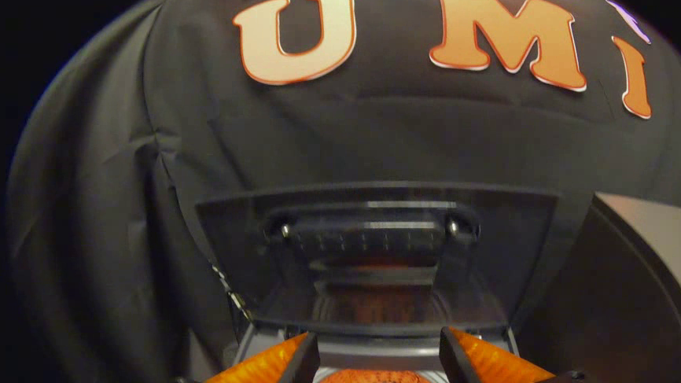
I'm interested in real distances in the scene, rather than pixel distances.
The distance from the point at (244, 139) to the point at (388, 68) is 41.5 cm.
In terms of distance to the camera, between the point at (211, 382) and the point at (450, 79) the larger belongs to the point at (450, 79).
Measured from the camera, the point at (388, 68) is 47.1 cm away.
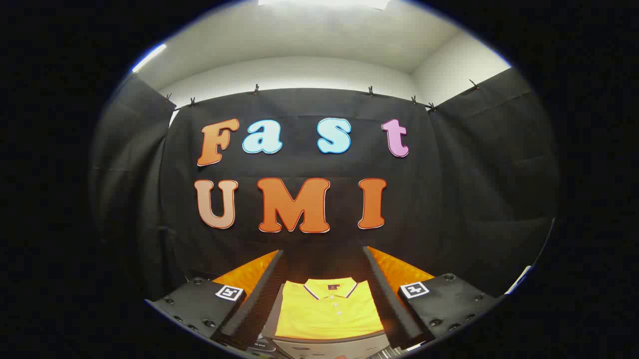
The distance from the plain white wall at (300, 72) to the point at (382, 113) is 85.1 cm.
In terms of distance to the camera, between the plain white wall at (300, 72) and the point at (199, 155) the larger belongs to the plain white wall at (300, 72).
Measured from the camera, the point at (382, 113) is 95.8 cm away.
